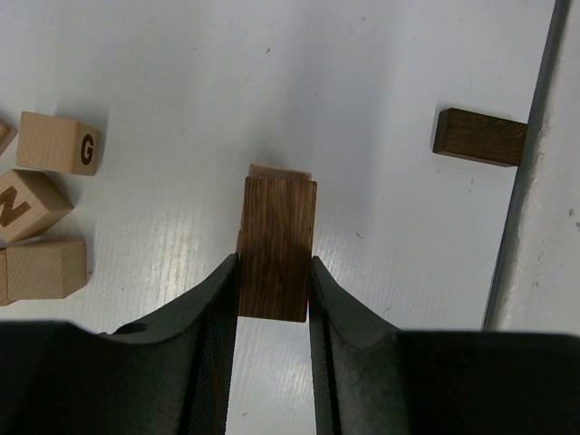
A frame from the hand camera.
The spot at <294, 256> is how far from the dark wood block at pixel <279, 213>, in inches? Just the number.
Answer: 0.7
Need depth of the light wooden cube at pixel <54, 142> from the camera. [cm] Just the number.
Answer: 19.2
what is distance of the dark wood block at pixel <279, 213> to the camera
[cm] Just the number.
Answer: 14.7
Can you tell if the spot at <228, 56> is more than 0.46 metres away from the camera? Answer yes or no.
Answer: No.
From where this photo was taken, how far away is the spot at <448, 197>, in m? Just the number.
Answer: 0.253
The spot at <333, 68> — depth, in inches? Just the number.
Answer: 9.3
